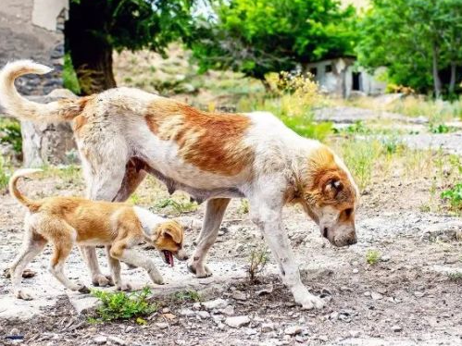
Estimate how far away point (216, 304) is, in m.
4.74
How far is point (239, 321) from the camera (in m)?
4.45
